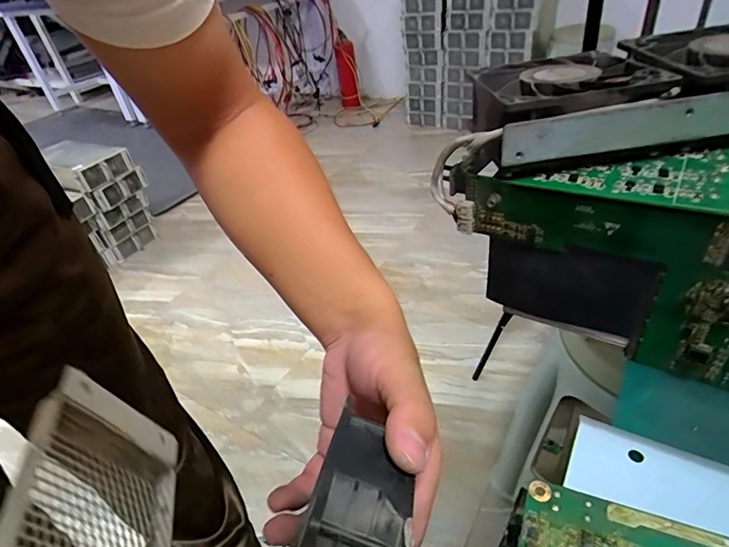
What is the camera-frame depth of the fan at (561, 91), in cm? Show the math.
Edges: (471, 117), (681, 77)
True size across the view ~ 12.9 cm
Apparent size = sqrt((681 - 471)**2 + (117 - 77)**2) = 214 px
Focal length ~ 440 px
Distance from the camera = focal length * true size / apparent size = 440 * 12.9 / 214 = 26.5 cm
